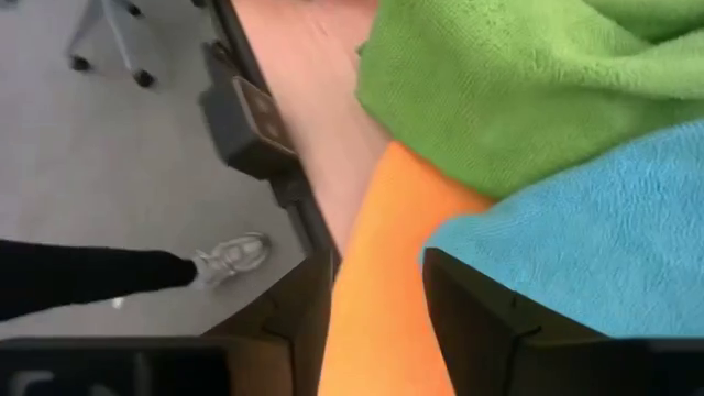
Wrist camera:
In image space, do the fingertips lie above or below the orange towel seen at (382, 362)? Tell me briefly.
The fingertips appear above the orange towel seen at (382, 362) in the picture.
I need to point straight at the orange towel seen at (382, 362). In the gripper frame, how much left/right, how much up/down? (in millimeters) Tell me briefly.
You'd move 7mm to the right and 87mm down.
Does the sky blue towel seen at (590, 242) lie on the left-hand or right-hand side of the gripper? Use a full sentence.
Measured against the claw, the sky blue towel seen at (590, 242) lies right.
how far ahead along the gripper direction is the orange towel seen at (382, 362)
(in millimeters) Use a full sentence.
The approach depth from the fingertips to the orange towel seen at (382, 362) is about 47mm.
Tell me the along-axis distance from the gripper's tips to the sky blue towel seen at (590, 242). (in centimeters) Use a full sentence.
Along where the gripper points, the separation between its tips and the sky blue towel seen at (590, 242) is 3.6cm.
